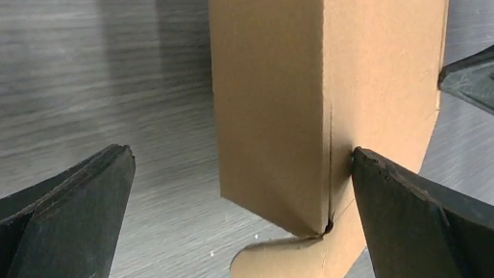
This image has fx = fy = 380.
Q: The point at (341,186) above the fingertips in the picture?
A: no
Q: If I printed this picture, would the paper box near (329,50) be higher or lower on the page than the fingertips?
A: higher
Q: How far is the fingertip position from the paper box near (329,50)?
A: 0.05 m
